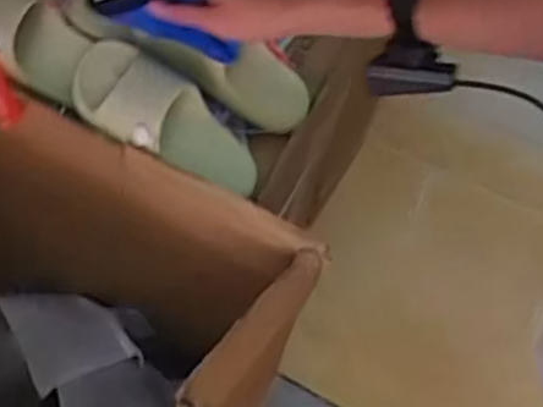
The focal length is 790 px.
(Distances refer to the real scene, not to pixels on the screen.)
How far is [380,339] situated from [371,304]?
7.8cm

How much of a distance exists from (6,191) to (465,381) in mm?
1161

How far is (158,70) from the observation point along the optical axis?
859 mm

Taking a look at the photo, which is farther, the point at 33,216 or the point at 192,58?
the point at 33,216

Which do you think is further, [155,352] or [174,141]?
[155,352]

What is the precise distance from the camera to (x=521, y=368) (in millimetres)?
1840

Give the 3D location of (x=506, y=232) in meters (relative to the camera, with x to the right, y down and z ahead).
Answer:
(0.500, 0.057, 1.799)

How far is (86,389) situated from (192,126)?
41.7 cm

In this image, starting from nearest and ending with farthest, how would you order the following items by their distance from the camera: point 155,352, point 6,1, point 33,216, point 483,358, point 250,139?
point 6,1, point 250,139, point 33,216, point 155,352, point 483,358

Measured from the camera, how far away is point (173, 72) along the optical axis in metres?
0.866

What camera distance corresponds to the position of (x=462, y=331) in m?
1.821

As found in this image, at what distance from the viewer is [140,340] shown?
125.9 centimetres

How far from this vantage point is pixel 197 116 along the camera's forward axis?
0.838 m

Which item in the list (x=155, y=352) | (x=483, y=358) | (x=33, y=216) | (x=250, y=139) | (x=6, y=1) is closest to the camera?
(x=6, y=1)

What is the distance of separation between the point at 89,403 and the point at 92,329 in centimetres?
18.5

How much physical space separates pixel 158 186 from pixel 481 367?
119.0 centimetres

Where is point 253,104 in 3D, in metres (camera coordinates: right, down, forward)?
(-0.023, -0.127, 1.007)

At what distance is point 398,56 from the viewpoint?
632 millimetres

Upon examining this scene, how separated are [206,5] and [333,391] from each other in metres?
1.245

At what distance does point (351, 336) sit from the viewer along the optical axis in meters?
1.786

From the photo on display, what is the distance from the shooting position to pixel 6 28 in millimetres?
834

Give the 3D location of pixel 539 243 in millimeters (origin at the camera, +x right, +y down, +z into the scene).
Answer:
(572, 81, 1815)

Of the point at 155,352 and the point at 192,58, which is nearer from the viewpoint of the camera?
the point at 192,58
